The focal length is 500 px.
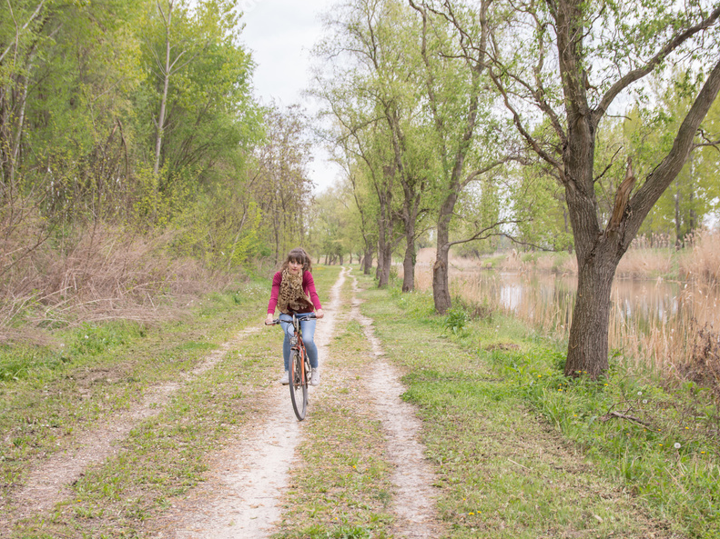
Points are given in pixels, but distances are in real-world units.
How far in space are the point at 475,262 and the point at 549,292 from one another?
73.1 ft

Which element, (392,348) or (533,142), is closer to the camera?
(533,142)

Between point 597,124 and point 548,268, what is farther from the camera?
point 548,268

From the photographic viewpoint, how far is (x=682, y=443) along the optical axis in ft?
17.2

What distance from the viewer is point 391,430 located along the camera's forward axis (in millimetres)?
6011

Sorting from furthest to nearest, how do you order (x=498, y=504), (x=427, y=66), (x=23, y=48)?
(x=427, y=66), (x=23, y=48), (x=498, y=504)

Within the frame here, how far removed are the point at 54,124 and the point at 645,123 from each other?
1297 centimetres

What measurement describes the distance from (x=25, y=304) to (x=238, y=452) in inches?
261

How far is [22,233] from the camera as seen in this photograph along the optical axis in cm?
984

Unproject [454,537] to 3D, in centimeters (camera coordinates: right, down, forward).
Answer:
(70, 198, 365)

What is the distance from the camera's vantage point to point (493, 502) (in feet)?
13.5

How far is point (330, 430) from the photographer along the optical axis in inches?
234

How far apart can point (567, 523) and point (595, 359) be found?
12.7 feet

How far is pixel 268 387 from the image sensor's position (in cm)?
777

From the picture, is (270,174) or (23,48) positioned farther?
(270,174)

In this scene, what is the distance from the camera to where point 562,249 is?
13.1 meters

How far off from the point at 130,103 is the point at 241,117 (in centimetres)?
695

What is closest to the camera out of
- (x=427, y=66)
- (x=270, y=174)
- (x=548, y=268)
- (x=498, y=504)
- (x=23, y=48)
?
(x=498, y=504)

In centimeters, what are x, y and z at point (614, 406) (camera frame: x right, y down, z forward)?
(310, 167, 597)

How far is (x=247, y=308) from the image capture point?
1708cm

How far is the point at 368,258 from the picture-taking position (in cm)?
4825

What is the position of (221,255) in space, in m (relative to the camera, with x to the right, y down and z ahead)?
(-5.52, -0.54, 20.12)

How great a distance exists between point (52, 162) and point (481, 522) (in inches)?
488
